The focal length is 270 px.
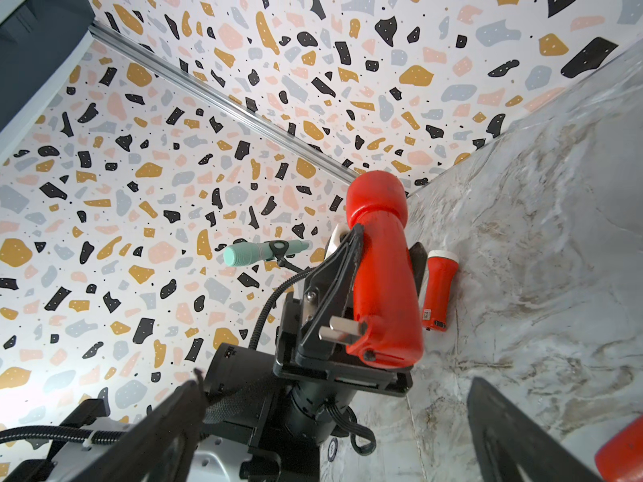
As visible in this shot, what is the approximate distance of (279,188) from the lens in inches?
31.77

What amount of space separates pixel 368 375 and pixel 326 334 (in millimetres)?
63

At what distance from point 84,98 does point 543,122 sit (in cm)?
103.1

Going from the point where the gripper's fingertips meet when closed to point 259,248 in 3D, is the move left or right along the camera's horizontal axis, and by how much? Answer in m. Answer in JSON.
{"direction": "left", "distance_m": 0.130}

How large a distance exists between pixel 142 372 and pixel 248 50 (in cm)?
73.2

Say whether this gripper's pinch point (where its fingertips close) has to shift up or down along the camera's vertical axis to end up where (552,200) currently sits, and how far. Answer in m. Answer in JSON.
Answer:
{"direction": "up", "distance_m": 0.097}

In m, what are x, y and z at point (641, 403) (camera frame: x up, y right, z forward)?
(-0.109, 0.231, 0.183)

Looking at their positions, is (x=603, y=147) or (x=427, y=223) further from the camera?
(x=427, y=223)

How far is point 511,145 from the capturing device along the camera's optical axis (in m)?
0.439

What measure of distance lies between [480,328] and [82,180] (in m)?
0.916

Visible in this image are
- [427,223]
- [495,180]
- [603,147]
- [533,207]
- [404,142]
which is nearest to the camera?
[603,147]

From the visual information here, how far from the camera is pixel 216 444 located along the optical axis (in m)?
0.238

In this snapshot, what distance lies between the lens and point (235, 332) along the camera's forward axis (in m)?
0.713

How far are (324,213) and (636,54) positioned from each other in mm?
651

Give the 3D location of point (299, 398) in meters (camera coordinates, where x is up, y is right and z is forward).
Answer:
(-0.118, -0.017, 0.219)

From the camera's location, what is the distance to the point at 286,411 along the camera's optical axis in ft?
0.780

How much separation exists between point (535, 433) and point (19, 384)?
906 millimetres

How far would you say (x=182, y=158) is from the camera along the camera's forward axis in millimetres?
762

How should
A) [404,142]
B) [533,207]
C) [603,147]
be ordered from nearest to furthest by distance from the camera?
1. [603,147]
2. [533,207]
3. [404,142]

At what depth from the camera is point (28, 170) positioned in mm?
688

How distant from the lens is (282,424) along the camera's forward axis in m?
0.243

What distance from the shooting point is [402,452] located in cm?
38.0

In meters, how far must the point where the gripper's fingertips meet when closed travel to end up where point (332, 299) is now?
0.068

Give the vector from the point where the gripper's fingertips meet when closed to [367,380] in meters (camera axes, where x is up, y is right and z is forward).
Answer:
(-0.039, 0.026, 0.090)

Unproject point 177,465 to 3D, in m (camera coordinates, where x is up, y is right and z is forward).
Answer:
(-0.063, -0.043, 0.084)

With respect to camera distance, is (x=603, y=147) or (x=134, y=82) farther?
(x=134, y=82)

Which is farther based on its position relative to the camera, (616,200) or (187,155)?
(187,155)
